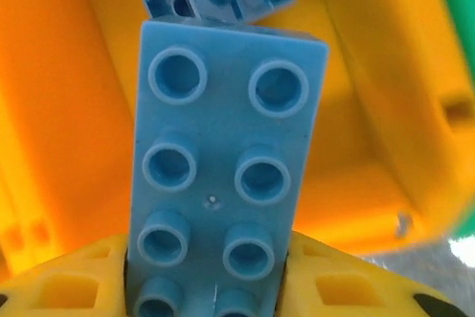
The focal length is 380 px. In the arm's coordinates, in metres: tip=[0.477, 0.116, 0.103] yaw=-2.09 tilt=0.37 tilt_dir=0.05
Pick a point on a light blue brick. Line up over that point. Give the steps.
Light blue brick: at (217, 173)
Going straight down, the gripper lands at: (208, 252)
Offset right in the picture ~ 0.005 m
Offset up in the picture ~ 0.025 m
Picture right, in the arm's axes = (cos(yaw), sin(yaw)) = (cos(-2.09), sin(-2.09)) = (-0.496, -0.868)
Picture up, in the arm's axes = (-sin(yaw), cos(yaw)) = (0.868, -0.496)
Move = offset right * picture right + offset up * picture up = 0.005 * (-0.496, -0.868) + 0.025 * (0.868, -0.496) = (0.019, -0.017) m
New position = tip + move = (0.477, 0.116) + (0.019, -0.017) = (0.496, 0.099) m
Distance to move = sqrt(0.019**2 + (-0.017)**2) = 0.025 m
Lined up already (within 0.02 m)? 0.025 >= 0.02, so no
